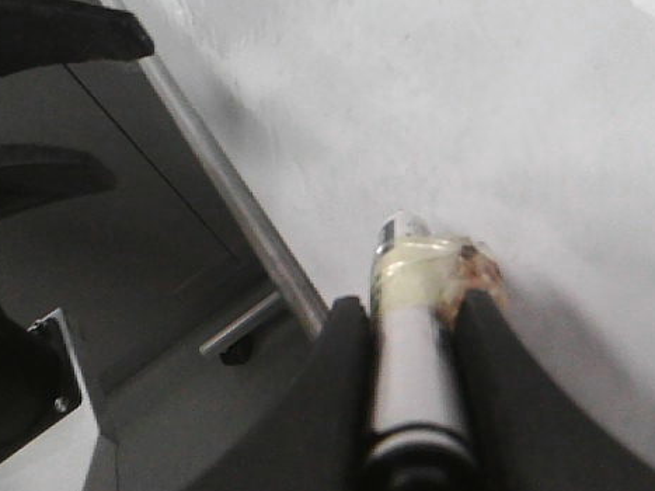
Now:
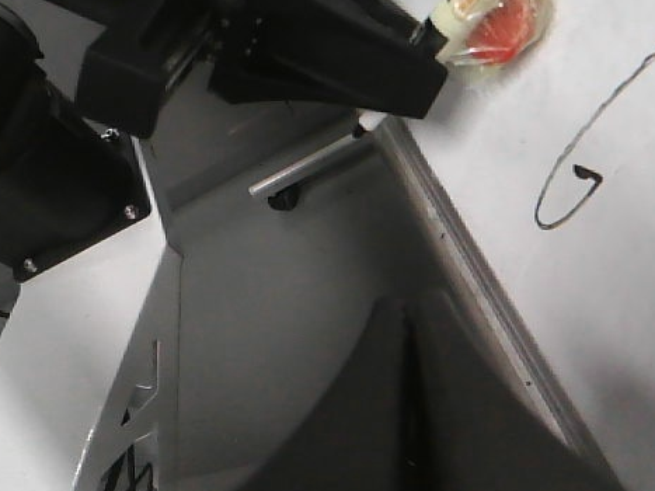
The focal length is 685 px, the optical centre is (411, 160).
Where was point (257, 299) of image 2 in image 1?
hidden
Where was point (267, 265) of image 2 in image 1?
[225, 428]
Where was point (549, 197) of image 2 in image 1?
hidden
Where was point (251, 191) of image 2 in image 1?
[201, 350]
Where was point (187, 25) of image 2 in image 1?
moved
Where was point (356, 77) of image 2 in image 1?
moved
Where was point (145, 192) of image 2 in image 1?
[75, 382]
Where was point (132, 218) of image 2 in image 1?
[63, 410]
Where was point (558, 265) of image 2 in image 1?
hidden
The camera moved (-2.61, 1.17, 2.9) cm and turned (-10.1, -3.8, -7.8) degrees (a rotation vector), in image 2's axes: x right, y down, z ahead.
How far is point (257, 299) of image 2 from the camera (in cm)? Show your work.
Match in image 1: hidden, so can't triangulate
Depth ≈ 134.8 cm
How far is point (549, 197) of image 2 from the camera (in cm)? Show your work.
Match in image 1: hidden, so can't triangulate
Depth ≈ 23.5 cm
